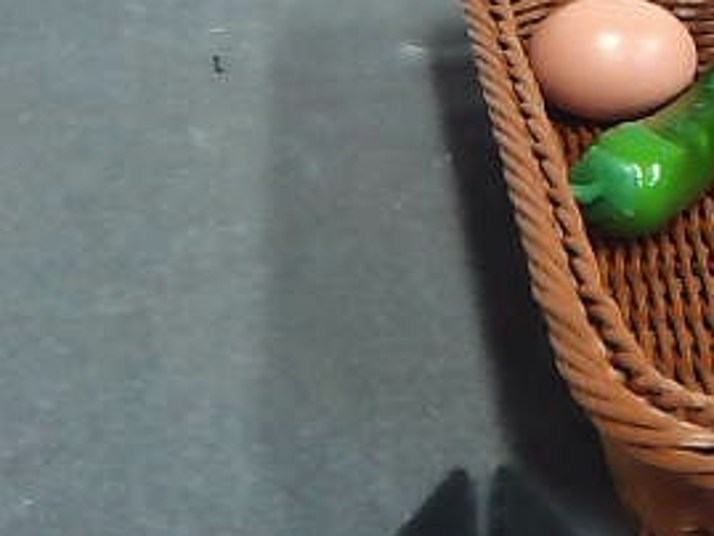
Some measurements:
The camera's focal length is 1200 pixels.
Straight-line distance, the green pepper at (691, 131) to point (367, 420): 5.3 inches.
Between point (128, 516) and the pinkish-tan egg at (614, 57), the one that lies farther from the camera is the pinkish-tan egg at (614, 57).
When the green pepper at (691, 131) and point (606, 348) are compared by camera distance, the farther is the green pepper at (691, 131).
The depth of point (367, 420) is 12.4 inches.
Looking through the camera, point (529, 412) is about 12.5 inches away.
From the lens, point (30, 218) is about 15.1 inches away.
